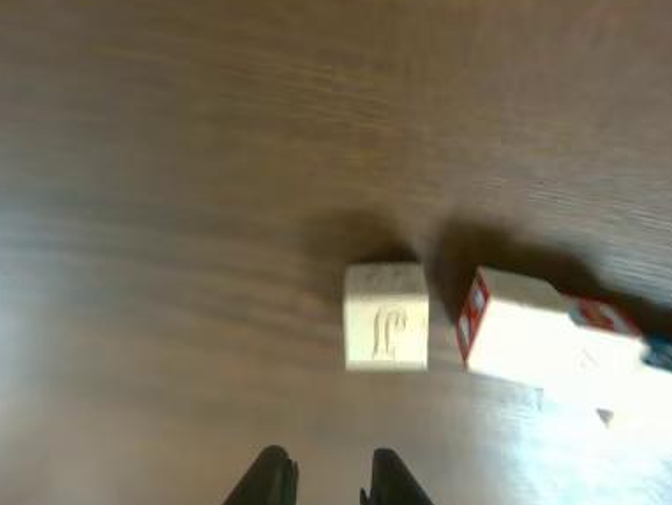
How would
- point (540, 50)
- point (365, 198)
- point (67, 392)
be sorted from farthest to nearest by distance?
1. point (67, 392)
2. point (365, 198)
3. point (540, 50)

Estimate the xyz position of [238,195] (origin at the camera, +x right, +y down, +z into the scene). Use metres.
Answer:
(-0.038, -0.022, 0.225)

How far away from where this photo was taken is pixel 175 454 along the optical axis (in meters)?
0.275

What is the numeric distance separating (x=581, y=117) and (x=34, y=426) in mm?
279

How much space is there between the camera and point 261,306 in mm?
242

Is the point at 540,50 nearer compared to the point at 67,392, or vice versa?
the point at 540,50

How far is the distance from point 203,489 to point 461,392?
138mm

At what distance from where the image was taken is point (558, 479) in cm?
26.8

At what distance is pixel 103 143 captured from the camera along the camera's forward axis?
22.0 centimetres

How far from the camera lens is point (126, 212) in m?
0.230

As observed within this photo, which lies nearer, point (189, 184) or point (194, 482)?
point (189, 184)

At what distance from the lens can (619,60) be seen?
19.9 centimetres

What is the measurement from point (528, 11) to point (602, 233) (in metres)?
0.088

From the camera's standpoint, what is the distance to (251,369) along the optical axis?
255 mm

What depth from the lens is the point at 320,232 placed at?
0.750ft

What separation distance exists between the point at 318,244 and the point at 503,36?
101 mm

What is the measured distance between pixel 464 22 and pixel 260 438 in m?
0.198

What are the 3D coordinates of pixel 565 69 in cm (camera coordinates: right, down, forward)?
(8.0, -6.3, 20.1)

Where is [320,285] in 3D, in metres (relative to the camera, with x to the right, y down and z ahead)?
(-0.007, 0.014, 0.237)

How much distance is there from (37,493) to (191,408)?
10.6cm

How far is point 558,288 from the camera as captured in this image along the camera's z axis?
23.2 cm

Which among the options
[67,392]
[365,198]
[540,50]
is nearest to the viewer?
[540,50]
